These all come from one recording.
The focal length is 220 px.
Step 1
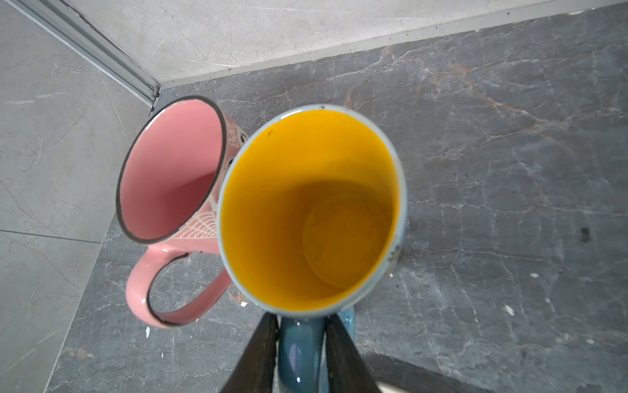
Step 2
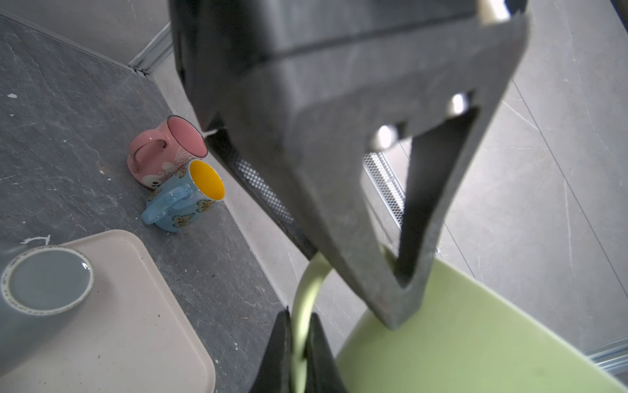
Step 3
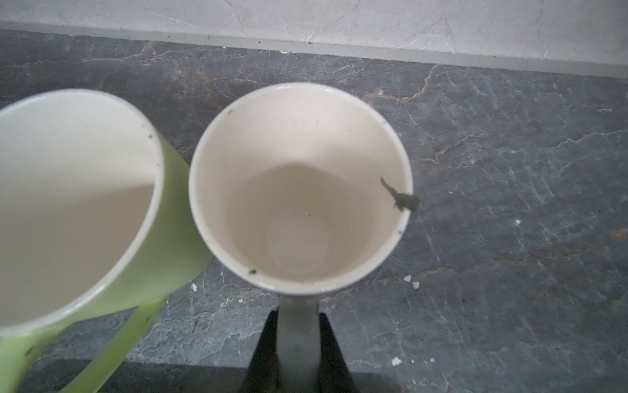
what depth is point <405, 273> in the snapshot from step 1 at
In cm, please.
17.0 cm
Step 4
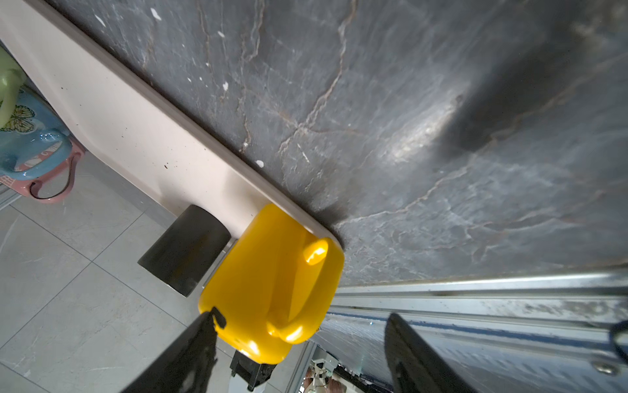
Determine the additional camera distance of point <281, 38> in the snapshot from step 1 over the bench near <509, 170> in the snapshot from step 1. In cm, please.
12.7 cm
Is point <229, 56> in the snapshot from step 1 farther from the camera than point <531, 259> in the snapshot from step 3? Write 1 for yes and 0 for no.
1
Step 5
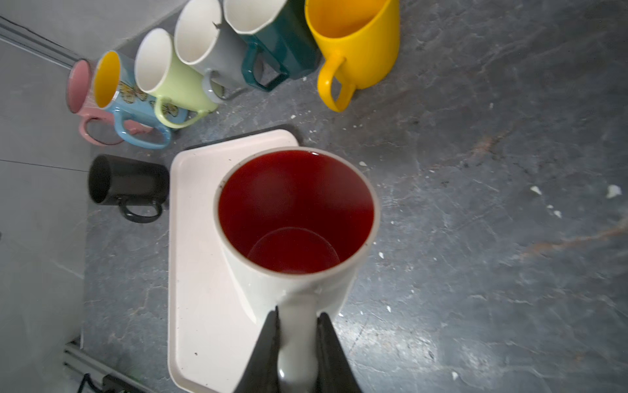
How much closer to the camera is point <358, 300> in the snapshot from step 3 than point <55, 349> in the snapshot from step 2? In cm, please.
5.7 cm
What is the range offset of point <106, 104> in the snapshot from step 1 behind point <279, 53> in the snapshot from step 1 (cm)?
7.9 cm
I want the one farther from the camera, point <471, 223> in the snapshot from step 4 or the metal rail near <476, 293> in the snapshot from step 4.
the metal rail near <476, 293> in the snapshot from step 4
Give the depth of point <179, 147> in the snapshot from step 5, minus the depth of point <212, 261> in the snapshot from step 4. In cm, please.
10.7 cm
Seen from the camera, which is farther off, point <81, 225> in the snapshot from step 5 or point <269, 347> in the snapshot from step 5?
point <81, 225> in the snapshot from step 5
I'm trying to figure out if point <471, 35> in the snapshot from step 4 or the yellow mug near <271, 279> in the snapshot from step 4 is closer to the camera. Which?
point <471, 35> in the snapshot from step 4
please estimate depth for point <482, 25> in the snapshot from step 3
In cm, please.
23.8 cm
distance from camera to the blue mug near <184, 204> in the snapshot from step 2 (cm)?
37.2 cm
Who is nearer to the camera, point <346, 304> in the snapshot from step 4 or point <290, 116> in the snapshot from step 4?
point <290, 116> in the snapshot from step 4
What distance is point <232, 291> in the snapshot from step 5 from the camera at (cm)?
34.9 cm
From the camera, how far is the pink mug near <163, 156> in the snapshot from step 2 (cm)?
38.2 cm
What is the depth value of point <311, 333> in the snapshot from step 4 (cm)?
13.2 cm
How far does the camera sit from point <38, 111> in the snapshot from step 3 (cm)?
8.8 cm
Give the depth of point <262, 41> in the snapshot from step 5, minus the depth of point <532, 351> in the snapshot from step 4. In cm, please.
6.6 cm
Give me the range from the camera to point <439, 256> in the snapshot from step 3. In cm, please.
17.8 cm
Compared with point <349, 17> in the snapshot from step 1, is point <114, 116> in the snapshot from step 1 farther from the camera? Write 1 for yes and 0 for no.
1
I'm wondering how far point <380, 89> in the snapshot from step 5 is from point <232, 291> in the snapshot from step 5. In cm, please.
34.3 cm
